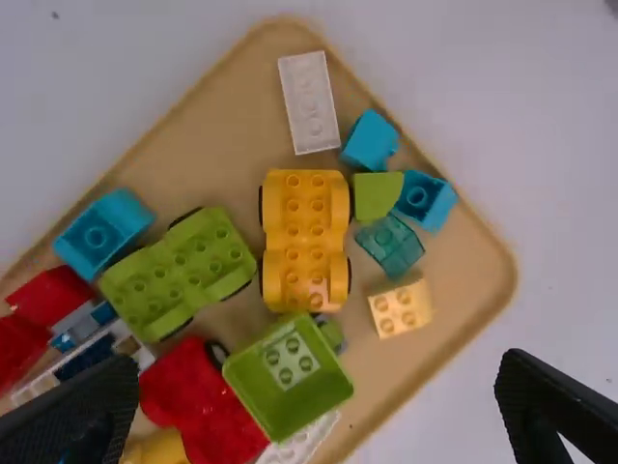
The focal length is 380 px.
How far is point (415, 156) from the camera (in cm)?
27.8
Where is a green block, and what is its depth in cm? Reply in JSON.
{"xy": [291, 372], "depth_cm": 25.7}
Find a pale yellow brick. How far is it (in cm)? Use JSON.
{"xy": [401, 307], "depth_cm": 26.9}
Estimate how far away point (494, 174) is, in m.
0.288
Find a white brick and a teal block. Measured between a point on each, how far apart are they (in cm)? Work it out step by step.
White brick: at (311, 101), depth ≈ 25.9 cm
Teal block: at (103, 233), depth ≈ 24.4 cm
Gap in the image plane ≈ 16.2 cm
Depth gap = 25.9 - 24.4 = 1.5 cm
Total distance = sqrt(gap in the image plane^2 + depth gap^2) = sqrt(16.2^2 + 1.5^2) = 16.3 cm
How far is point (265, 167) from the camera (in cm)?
27.1
